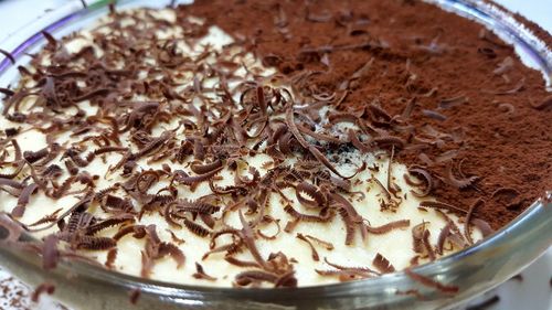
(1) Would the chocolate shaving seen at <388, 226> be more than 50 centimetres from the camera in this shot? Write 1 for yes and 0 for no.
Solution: 0
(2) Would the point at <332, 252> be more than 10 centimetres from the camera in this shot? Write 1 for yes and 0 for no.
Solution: 1
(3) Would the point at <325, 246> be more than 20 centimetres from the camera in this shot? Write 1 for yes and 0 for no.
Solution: 1
